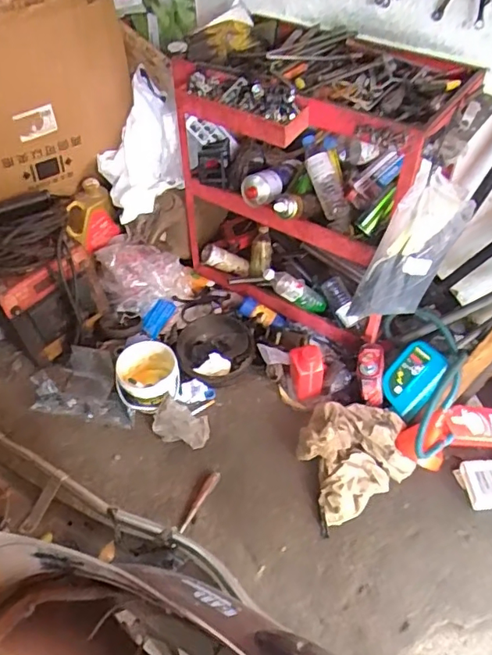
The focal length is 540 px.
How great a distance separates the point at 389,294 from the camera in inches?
50.38

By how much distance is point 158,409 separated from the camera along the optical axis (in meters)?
1.49

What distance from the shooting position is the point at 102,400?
155.5cm

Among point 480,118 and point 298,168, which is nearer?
point 480,118

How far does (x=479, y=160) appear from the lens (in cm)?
135.0

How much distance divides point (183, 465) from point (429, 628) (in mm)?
687

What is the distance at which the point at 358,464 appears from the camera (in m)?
1.37

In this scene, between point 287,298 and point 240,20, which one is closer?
point 240,20

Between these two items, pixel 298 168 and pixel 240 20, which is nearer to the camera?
pixel 240 20

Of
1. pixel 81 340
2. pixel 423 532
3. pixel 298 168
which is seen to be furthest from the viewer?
pixel 81 340

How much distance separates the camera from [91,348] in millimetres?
1590

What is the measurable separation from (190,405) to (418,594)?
0.74 m

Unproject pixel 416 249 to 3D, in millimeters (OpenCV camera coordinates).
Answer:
(383, -175, 1206)

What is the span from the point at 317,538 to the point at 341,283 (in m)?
0.71

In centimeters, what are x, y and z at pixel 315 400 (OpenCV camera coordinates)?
(19.9, 20.7, 153.1)

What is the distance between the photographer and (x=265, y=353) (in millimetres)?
1558

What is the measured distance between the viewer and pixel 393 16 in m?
1.27

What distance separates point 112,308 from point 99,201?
1.086 ft

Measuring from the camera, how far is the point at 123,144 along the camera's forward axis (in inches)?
61.06

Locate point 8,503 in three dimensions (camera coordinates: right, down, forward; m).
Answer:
(-0.464, 0.345, 1.046)

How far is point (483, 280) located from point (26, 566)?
1364mm

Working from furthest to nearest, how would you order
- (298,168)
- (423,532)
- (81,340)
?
1. (81,340)
2. (298,168)
3. (423,532)

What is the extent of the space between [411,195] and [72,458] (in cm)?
107.8
